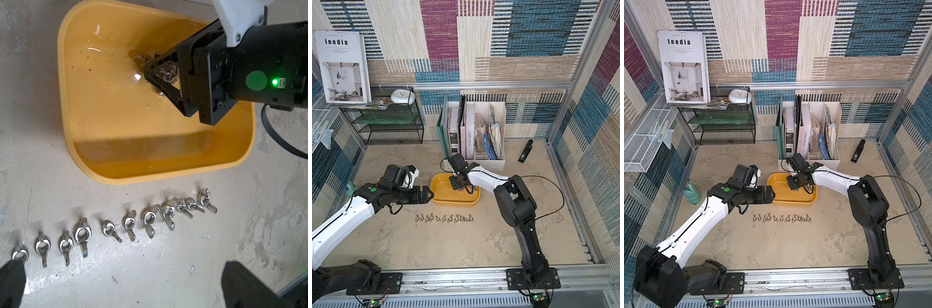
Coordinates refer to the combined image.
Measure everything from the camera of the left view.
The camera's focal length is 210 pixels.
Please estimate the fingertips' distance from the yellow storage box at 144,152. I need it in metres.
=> 0.190 metres
